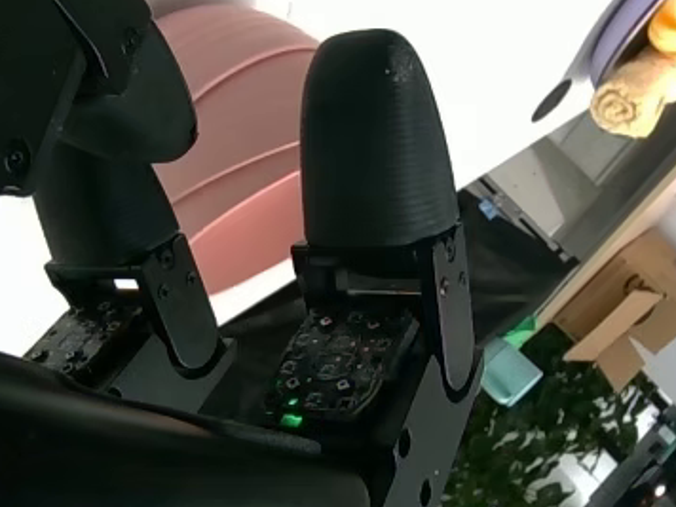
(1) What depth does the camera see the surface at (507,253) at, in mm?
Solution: around 1180 millimetres
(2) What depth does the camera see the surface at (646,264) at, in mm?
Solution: around 2054 millimetres
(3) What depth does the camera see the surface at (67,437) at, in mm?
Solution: around 63 millimetres
